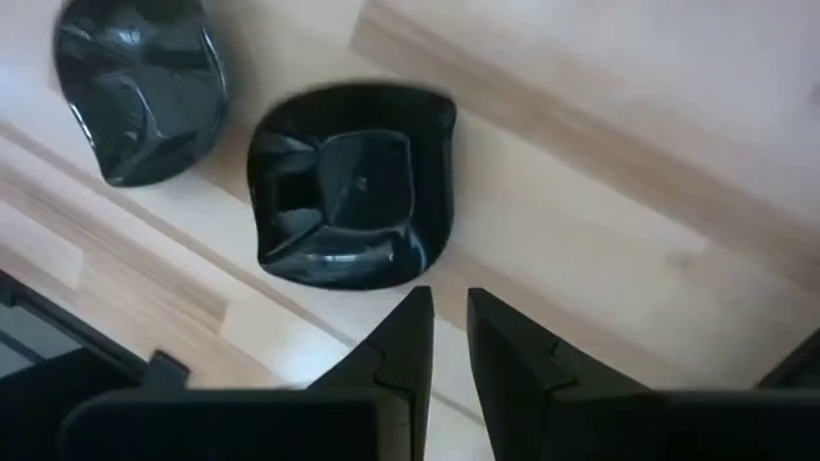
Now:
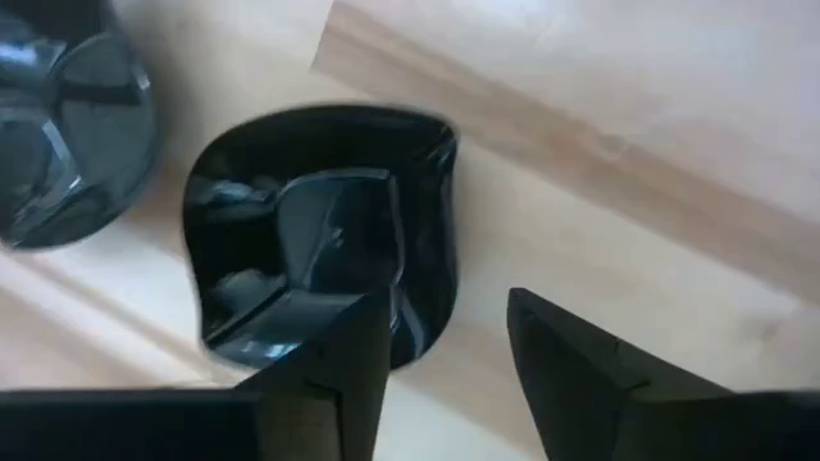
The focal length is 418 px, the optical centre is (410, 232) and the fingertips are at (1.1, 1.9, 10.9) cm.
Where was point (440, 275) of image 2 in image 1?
[440, 215]
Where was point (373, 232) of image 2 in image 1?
[391, 181]
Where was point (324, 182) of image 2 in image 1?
[354, 140]
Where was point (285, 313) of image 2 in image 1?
[322, 241]
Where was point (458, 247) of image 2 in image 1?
[455, 192]
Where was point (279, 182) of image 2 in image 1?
[321, 139]
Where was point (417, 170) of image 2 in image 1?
[425, 134]
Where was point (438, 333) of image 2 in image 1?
[437, 256]
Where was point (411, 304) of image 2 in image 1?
[417, 236]
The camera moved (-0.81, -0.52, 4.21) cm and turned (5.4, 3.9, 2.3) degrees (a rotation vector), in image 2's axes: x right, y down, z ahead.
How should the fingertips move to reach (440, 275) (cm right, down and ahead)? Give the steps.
Same point in image 1: (440, 215)
Lens distortion: small
Without the rotation = (440, 215) rotated by (-5.4, -3.9, -2.3) degrees = (412, 254)
Disparity in x = 412 − 440 = -28 px
Pixels from centre = 412 − 410 = 2 px
Depth = (focal length × move right − pixels from centre × move ahead) / disparity = (418 × (-0.81) − 2 × 4.21) / (-28) = (-338.58 − 8.42) / (-28) = -347 / (-28) = 12.4 cm
Right of the camera = (x − centre x) × depth / focal length = (440 − 410) × 12.4 / 418 = 0.9 cm
Down from the camera = (y − centre y) × depth / focal length = (275 − 232) × 12.4 / 418 = 1.3 cm
From the fingertips = (right, down, depth) − fingertips = (0.9, 1.3, 12.4) − (1.1, 1.9, 10.9) = (-0.2, -0.6, 1.5) cm
Is that point where the fingertips would close? no
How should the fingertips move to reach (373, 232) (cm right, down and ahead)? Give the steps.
Same point in image 1: (391, 181)
Lens distortion: small
Without the rotation = (391, 181) rotated by (-5.4, -3.9, -2.3) degrees = (361, 222)
Disparity in x = 361 − 373 = -12 px
Pixels from centre = 361 − 410 = -49 px
Depth = (focal length × move right − pixels from centre × move ahead) / disparity = (418 × (-0.81) − (-49) × 4.21) / (-12) = (-338.58 − (-206.29)) / (-12) = -132.29 / (-12) = 11.0 cm
Right of the camera = (x − centre x) × depth / focal length = (373 − 410) × 11.0 / 418 = -1.0 cm
Down from the camera = (y − centre y) × depth / focal length = (232 − 232) × 11.0 / 418 = 0.0 cm
From the fingertips = (right, down, depth) − fingertips = (-1.0, 0.0, 11.0) − (1.1, 1.9, 10.9) = (-2.1, -1.9, 0.1) cm
Is that point where the fingertips would close? maybe
